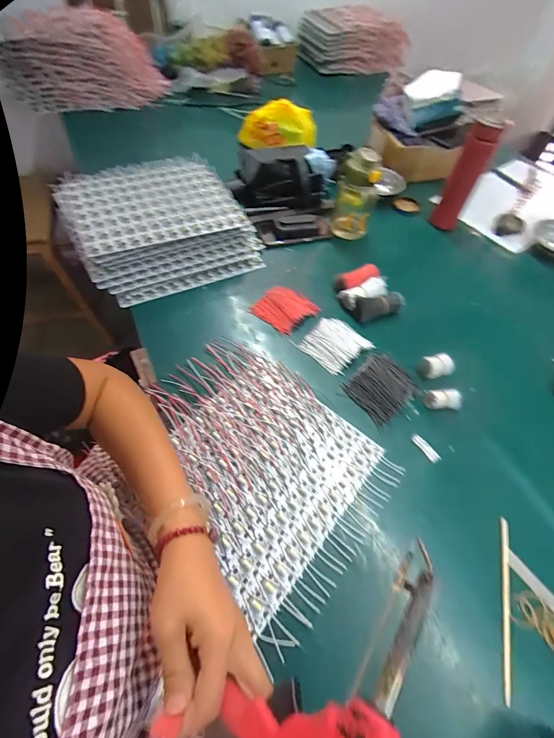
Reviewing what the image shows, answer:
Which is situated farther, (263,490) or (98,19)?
(98,19)

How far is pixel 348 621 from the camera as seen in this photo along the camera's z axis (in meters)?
0.387

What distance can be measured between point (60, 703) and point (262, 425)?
0.343m

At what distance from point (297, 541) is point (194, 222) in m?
0.564

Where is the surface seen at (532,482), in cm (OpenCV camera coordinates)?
(37.4, 16.6, 51.4)

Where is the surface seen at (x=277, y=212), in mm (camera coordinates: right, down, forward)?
(1, -361, 810)

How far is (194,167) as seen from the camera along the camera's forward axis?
759mm

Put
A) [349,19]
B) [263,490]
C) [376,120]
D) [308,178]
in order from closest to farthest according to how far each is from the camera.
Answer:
[263,490]
[308,178]
[376,120]
[349,19]

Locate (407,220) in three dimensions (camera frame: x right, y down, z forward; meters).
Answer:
(0.316, -0.362, 0.853)

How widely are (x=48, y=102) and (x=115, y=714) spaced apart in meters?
1.326

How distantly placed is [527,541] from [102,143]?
140.5 centimetres

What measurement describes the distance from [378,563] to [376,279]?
19.41 inches

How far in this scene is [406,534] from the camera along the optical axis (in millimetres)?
461

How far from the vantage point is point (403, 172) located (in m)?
1.001

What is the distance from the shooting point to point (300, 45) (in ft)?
4.169

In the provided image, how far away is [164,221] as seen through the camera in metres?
0.647

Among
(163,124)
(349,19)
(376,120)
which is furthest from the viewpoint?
(349,19)

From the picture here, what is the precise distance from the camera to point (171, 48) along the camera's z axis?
1.061 metres

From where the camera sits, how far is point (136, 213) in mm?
657

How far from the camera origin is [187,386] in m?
0.536

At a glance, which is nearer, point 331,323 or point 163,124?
point 331,323

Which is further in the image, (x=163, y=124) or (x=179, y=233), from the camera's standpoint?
(x=163, y=124)

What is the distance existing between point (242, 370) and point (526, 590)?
47.1cm
